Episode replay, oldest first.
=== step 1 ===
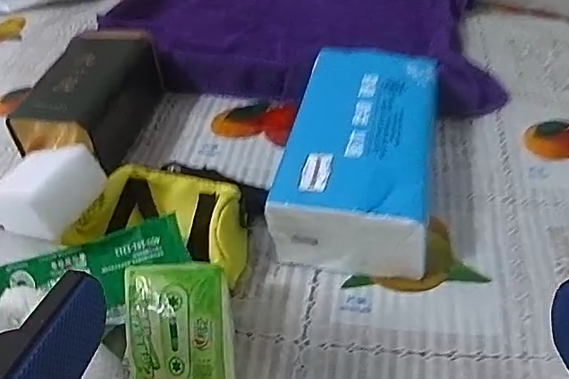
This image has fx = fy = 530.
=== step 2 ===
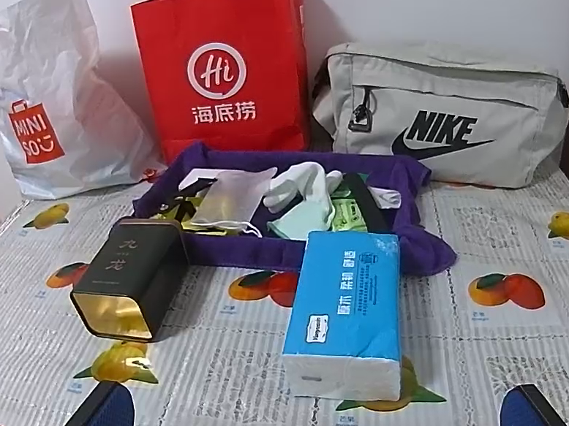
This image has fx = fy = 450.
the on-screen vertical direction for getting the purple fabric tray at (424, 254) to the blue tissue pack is down
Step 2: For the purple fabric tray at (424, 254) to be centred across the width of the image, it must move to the left.
